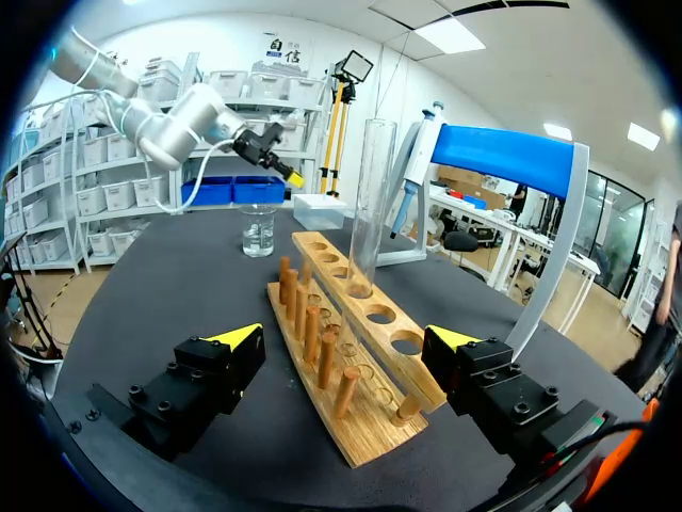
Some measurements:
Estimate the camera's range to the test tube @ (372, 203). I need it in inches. 5.7
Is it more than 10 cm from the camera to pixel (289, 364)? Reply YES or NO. YES
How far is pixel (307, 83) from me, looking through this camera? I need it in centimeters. 143.9
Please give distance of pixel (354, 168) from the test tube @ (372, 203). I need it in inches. 100.9
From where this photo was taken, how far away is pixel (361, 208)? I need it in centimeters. 14.9
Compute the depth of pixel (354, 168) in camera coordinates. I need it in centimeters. 253.2
